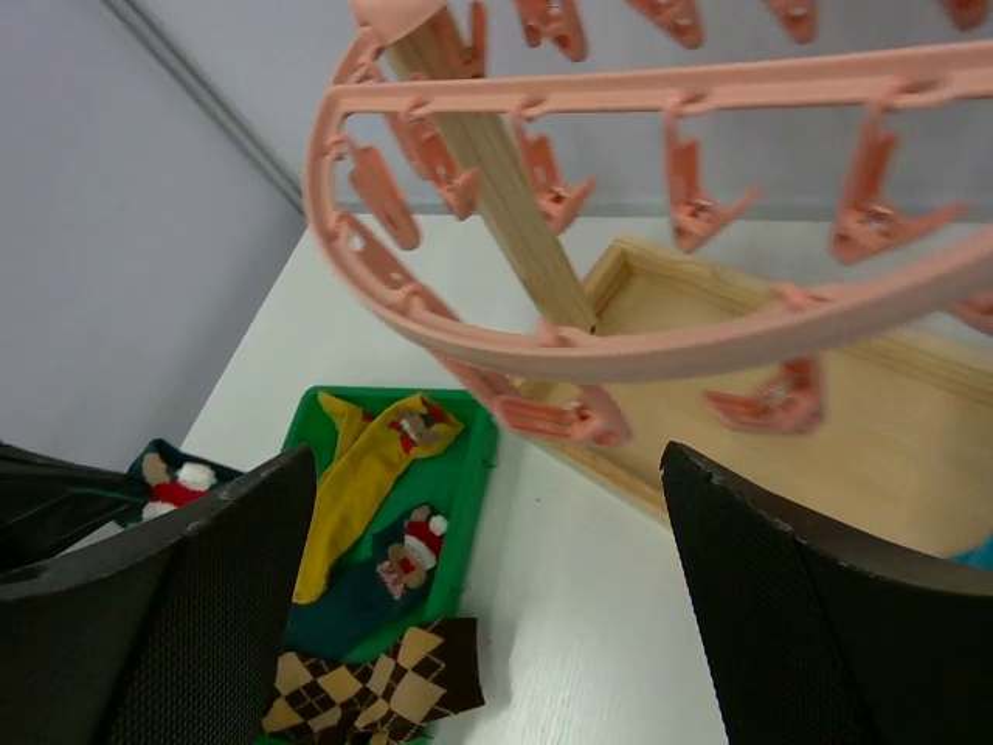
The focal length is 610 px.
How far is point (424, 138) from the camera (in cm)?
28.6
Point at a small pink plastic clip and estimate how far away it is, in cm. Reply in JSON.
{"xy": [871, 225], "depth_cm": 19.9}
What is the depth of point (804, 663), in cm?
8.2
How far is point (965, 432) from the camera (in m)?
0.47
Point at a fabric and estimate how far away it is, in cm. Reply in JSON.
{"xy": [415, 427], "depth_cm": 64.0}
